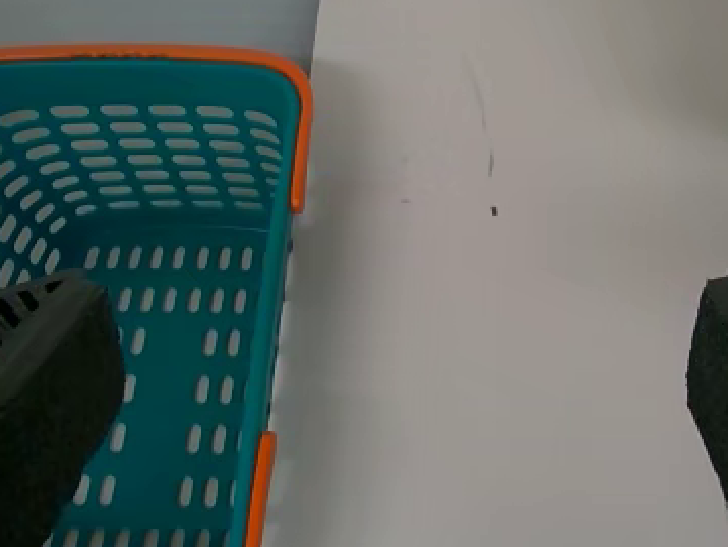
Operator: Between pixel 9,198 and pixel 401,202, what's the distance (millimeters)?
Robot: 295 millimetres
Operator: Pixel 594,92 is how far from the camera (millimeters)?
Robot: 531 millimetres
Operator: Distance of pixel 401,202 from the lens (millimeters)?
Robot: 508 millimetres
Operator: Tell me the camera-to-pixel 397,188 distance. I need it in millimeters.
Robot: 513 millimetres
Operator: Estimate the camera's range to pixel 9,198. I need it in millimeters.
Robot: 603 millimetres
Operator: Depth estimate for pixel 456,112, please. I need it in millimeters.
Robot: 534 millimetres
